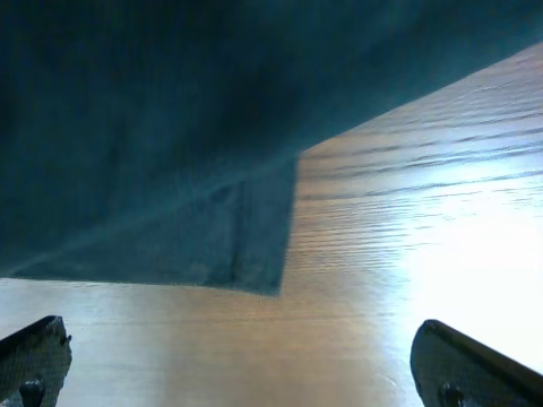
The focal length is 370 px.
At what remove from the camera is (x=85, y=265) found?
0.643 ft

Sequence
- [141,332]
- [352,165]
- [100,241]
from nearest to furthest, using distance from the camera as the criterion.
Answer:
[352,165] < [100,241] < [141,332]

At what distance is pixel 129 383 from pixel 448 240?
0.715ft

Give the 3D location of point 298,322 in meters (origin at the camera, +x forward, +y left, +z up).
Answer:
(0.206, -0.014, -0.066)

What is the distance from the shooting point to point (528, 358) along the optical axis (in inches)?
8.22

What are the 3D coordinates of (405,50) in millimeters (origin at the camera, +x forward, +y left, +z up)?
(140, -49, 57)

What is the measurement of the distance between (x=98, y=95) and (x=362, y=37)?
0.11m

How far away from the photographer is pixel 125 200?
6.89 inches

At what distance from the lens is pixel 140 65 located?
0.477 ft

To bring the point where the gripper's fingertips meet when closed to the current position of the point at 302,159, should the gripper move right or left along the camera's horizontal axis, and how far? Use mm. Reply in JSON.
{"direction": "right", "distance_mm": 22}

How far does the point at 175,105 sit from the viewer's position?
15.2cm

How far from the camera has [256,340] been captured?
8.45 inches

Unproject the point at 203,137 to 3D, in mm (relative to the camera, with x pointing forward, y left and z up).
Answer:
(158, 30, 29)

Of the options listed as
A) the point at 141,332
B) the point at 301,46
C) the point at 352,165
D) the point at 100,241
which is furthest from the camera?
the point at 141,332

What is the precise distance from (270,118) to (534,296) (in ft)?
0.51

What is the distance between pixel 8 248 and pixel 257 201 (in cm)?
14.5

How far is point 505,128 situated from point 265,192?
0.10 meters

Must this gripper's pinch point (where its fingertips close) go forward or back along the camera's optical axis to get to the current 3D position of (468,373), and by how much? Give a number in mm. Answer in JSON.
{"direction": "back", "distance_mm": 18}

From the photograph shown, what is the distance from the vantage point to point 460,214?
0.17 m

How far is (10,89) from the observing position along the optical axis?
0.498 ft

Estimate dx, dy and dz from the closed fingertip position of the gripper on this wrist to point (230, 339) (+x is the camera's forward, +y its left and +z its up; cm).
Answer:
(12.2, 1.6, -4.6)

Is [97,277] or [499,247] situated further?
[97,277]

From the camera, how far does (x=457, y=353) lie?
8.0cm

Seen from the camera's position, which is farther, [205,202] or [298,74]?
[205,202]

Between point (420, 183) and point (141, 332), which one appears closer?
point (420, 183)

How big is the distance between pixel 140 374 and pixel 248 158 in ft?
0.56

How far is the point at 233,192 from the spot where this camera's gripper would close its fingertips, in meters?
0.09
